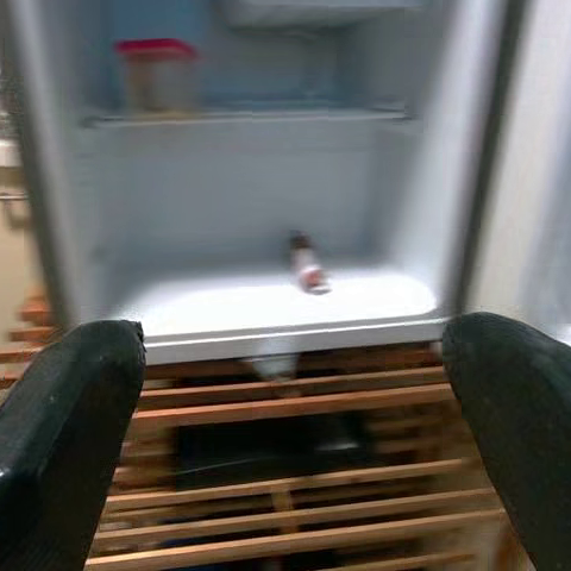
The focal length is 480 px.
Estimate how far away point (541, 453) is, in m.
0.07
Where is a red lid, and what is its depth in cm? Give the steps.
Pixel: (182, 48)
Opposite edges: (115, 48), (193, 48)
Size in the image = 193 − 115 = 78 px
True size ≈ 7.1 cm
Depth = focal length × true size / size in the image = 480 × 7.1 / 78 = 43.7 cm
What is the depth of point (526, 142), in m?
0.36
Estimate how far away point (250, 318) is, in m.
0.50
